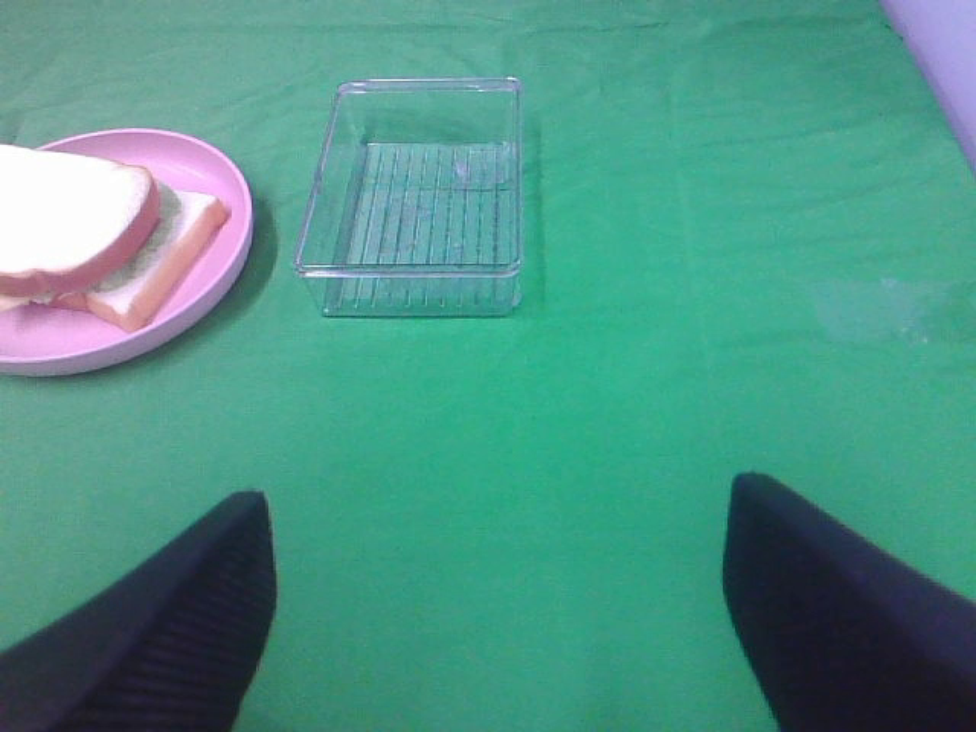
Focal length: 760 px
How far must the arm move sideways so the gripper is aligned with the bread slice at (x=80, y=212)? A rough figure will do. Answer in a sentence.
To be in line with the bread slice at (x=80, y=212), the fingertips should slide 24 centimeters to the left.
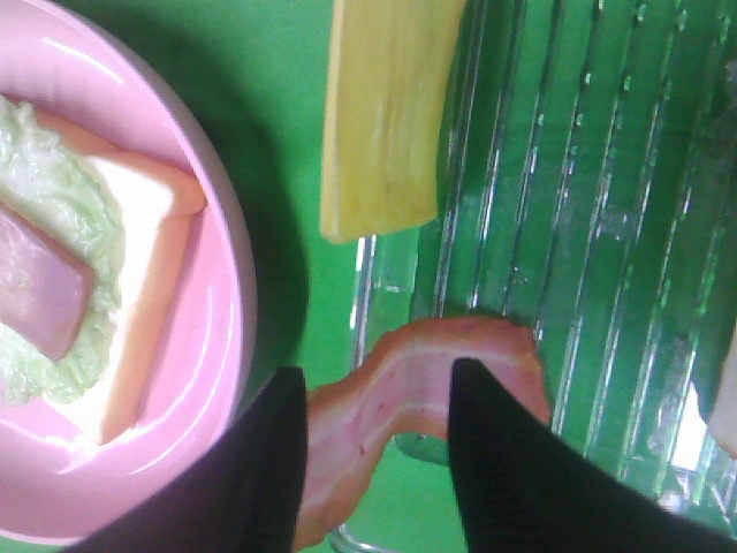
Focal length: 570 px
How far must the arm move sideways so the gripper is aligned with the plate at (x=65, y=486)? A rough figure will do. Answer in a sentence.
To be in line with the plate at (x=65, y=486), the fingertips should slide 12 centimeters to the left.
